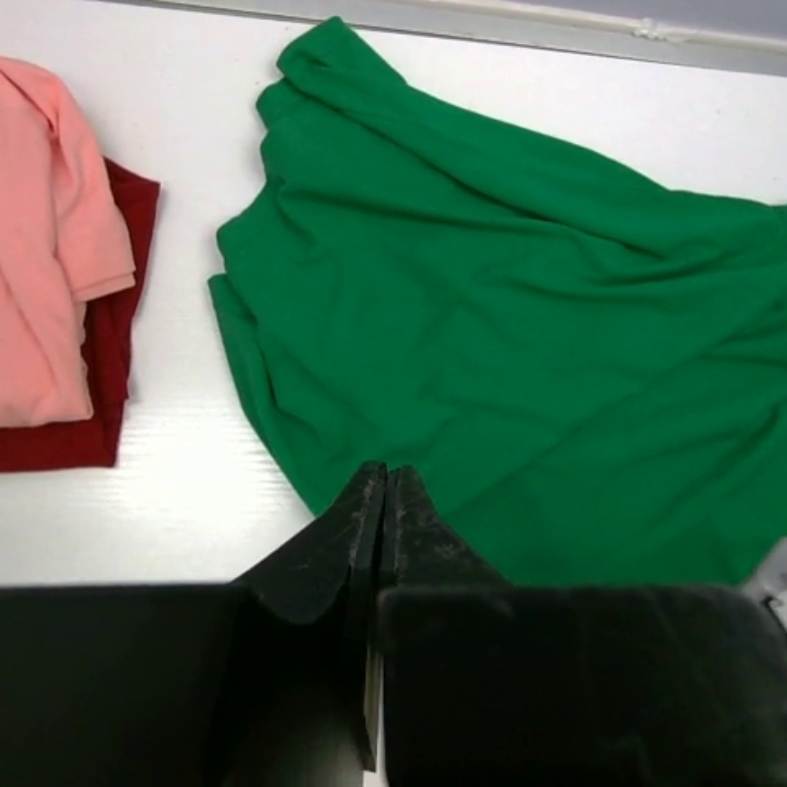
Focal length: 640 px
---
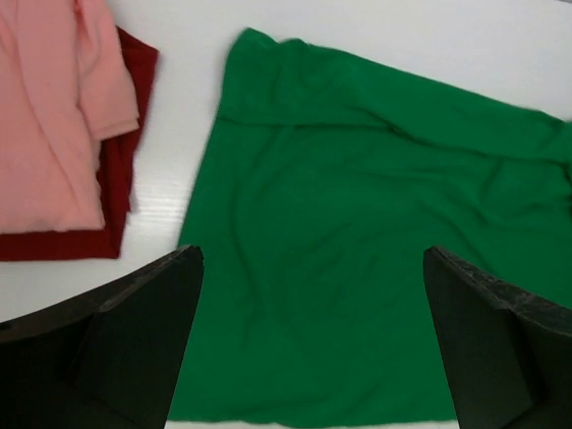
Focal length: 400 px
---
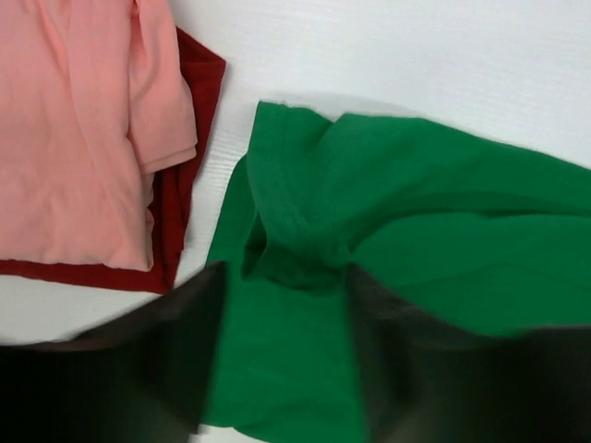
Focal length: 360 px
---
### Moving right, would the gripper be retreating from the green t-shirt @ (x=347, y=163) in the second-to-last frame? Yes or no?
no

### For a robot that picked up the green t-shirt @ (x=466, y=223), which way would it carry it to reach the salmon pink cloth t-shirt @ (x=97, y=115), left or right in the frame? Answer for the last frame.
left

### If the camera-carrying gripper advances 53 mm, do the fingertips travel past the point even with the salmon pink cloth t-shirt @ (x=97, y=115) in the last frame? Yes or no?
no

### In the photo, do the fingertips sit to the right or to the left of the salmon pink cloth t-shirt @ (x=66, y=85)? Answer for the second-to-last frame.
right

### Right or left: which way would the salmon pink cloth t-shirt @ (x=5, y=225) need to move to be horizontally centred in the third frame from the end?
right

